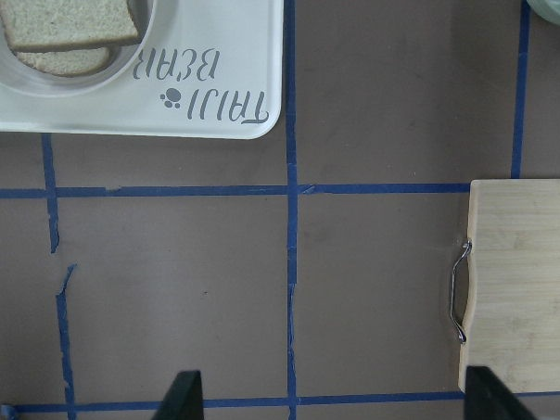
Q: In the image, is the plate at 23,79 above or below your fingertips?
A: Above.
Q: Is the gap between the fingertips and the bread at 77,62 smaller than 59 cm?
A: Yes.
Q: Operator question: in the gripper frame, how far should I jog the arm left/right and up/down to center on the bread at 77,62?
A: Left 21.7 cm; up 18.3 cm.
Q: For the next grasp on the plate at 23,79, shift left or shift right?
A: Left.
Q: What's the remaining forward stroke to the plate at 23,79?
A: Approx. 27.5 cm.
